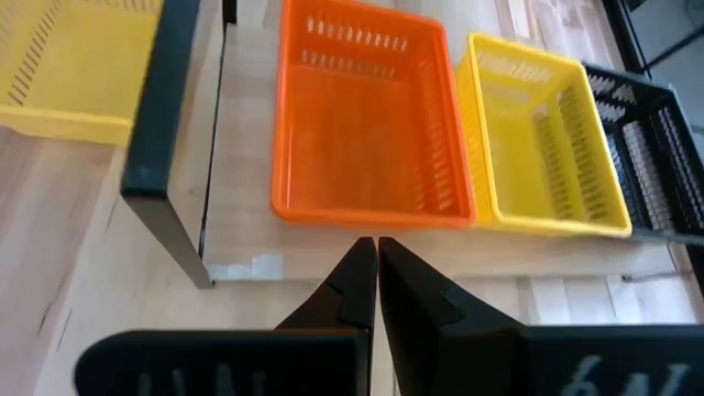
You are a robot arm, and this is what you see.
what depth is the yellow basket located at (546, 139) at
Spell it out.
Thirty-two centimetres
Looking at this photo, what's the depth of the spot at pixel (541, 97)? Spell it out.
Thirty-two centimetres
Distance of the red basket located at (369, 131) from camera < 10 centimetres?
No
